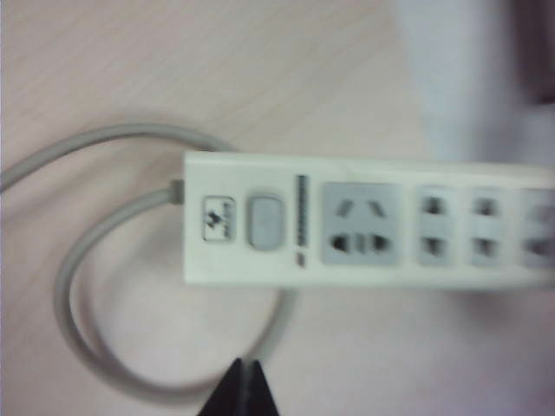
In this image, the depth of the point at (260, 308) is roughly 204 mm.
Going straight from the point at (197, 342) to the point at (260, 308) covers 37 mm.
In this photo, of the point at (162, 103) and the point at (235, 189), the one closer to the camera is the point at (235, 189).
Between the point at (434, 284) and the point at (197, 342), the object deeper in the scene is the point at (197, 342).
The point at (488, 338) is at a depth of 213 mm.
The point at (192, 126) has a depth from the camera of 199 mm.
